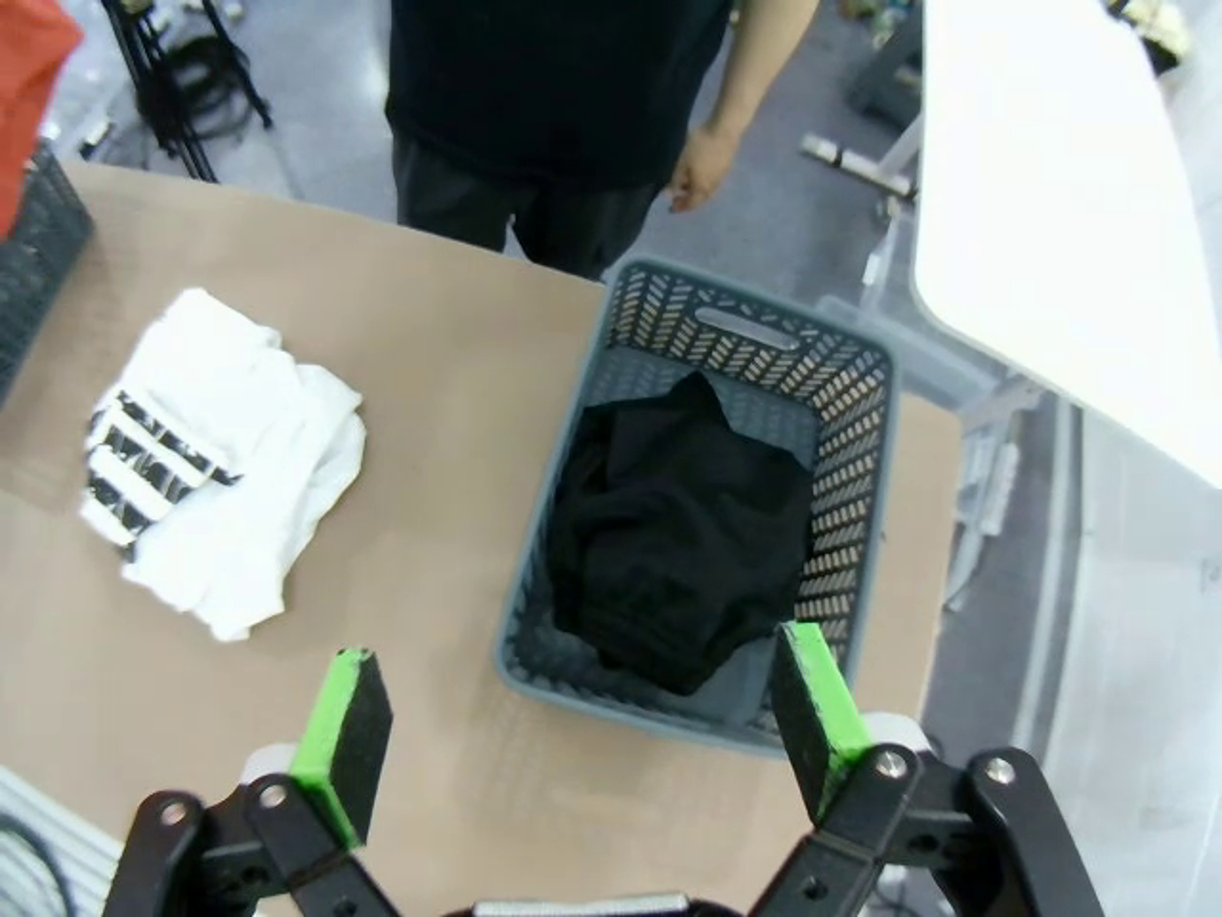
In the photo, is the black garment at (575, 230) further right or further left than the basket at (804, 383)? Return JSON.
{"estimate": "left"}
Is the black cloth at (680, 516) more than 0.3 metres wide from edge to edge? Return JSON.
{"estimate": false}
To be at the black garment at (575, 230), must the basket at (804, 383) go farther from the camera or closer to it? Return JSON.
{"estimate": "farther"}
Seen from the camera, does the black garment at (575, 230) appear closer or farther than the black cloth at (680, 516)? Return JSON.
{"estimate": "farther"}
